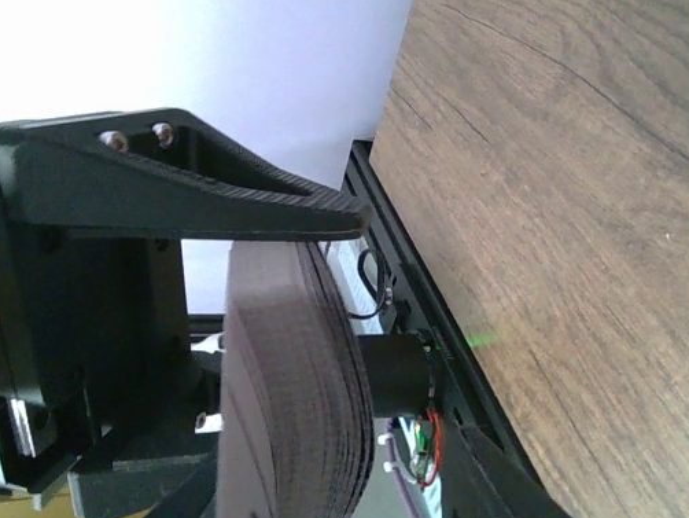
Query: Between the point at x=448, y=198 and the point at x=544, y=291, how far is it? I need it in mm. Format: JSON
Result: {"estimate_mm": 129}
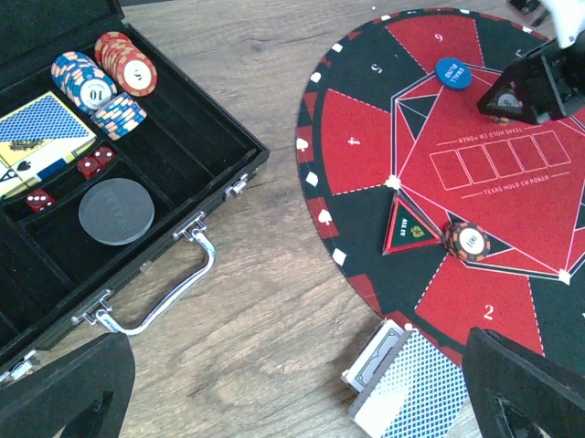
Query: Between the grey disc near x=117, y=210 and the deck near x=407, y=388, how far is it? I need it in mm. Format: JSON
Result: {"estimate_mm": 279}
